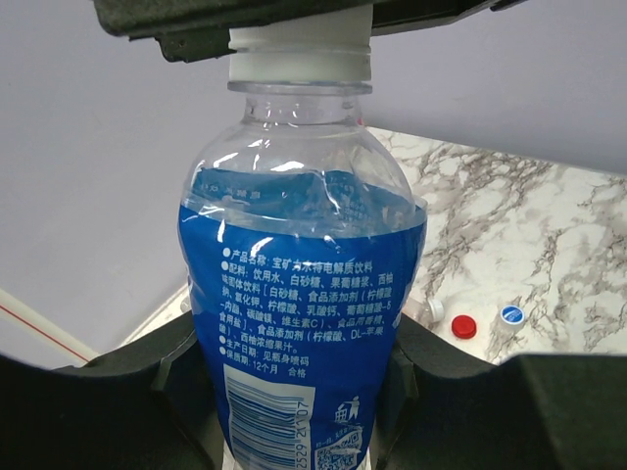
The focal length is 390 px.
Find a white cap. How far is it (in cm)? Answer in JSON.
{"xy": [320, 48], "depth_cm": 7.7}
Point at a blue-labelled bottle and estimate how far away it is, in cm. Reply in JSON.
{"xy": [304, 224], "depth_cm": 7.6}
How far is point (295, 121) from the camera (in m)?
0.085
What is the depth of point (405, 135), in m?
0.869
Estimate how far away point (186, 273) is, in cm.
73.7
